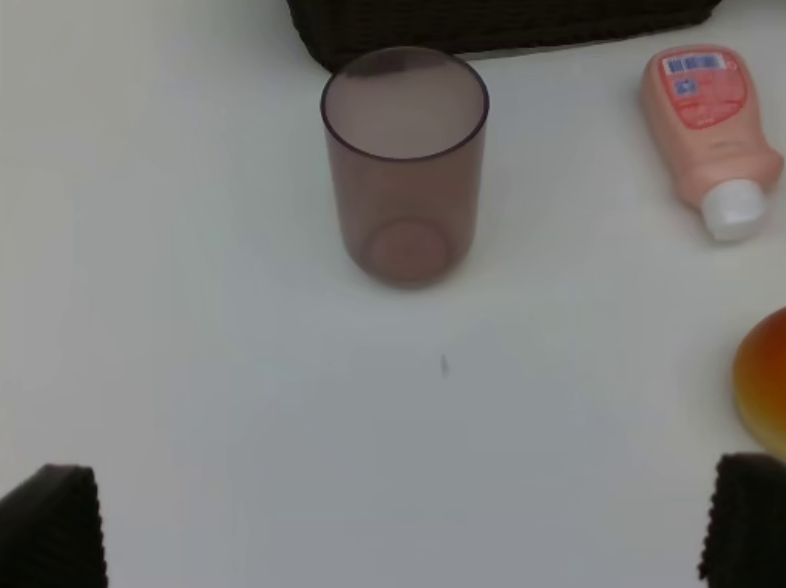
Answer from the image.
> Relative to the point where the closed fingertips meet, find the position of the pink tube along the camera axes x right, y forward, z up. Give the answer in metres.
[0.153, 0.320, 0.091]
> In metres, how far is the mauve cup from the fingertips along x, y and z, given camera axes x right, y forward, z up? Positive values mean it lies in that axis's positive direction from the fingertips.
[0.007, 0.234, 0.067]
